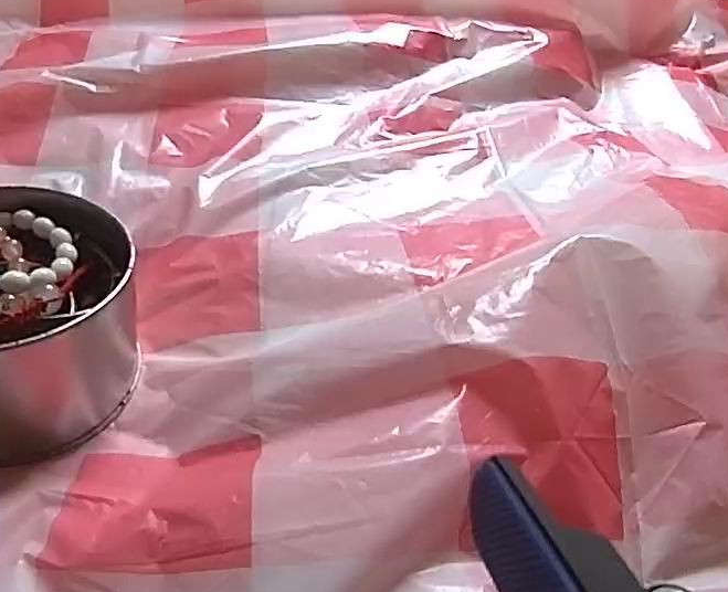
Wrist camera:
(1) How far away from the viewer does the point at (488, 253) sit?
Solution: ~255 mm
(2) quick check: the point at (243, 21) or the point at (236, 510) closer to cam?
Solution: the point at (236, 510)
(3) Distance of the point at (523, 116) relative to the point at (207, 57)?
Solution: ~181 mm
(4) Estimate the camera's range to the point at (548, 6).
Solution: ~448 mm
